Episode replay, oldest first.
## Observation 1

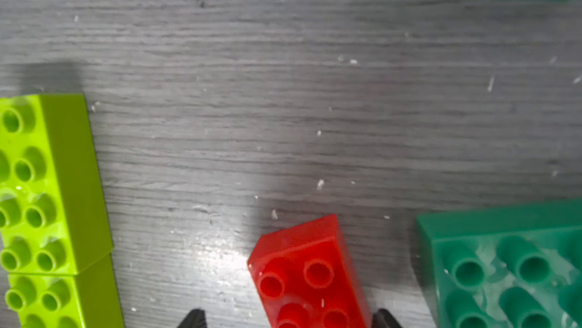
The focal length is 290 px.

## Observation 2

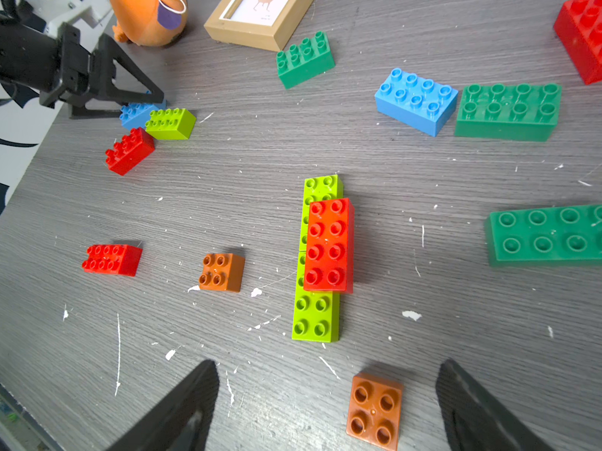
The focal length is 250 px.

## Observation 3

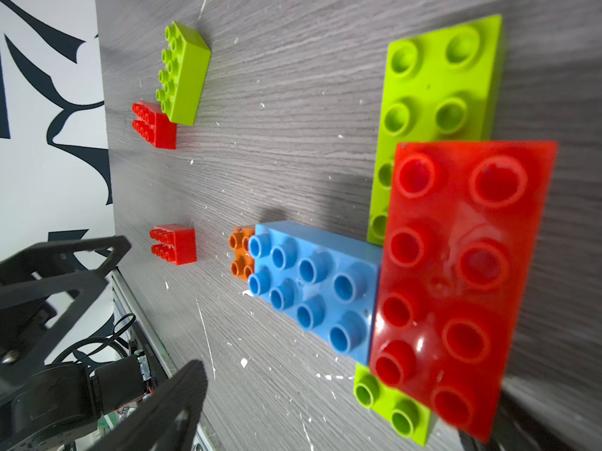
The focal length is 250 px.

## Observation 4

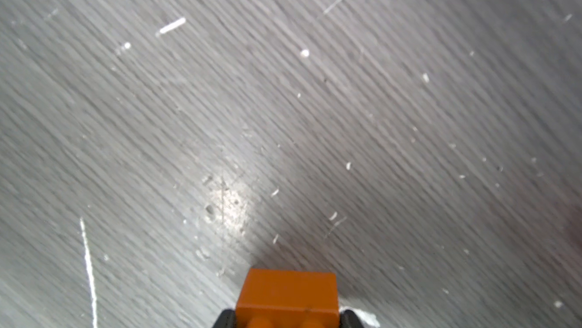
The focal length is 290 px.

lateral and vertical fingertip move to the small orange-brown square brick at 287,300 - 0.002m left / 0.012m up
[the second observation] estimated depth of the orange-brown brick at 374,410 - 0.158m
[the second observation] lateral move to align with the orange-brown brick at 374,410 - 0.026m right
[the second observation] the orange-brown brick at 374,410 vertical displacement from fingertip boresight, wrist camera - 0.078m down
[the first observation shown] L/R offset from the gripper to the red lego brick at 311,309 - 0.005m right
